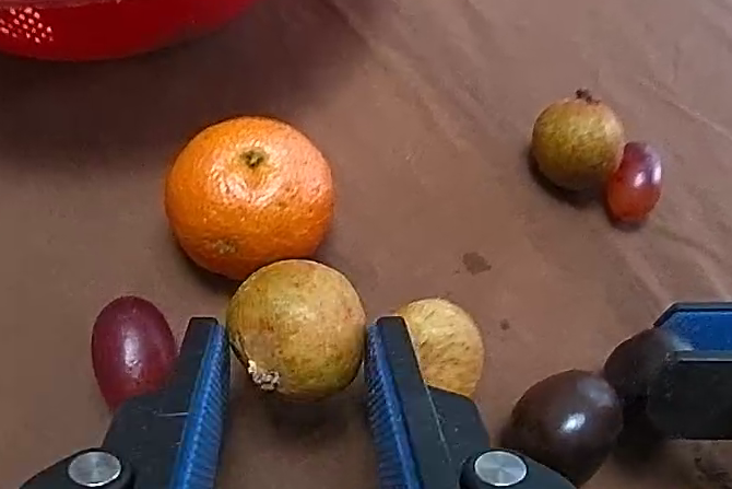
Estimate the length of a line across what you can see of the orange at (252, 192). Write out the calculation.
Physical size ≈ 3.9 cm
Edges: (168, 220), (329, 168)
Size in pixels = √((329 − 168)² + (220 − 168)²) = 169 px
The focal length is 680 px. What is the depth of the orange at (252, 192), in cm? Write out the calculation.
Distance from the camera = focal length × physical size / size in pixels = 680 × 3.9 / 169 = 15.7 cm
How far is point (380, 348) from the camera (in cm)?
11.2
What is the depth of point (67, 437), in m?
0.14
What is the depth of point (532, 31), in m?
0.24
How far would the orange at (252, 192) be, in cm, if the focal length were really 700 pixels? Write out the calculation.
Distance from the camera = focal length × physical size / size in pixels = 700 × 3.9 / 169 = 16.2 cm
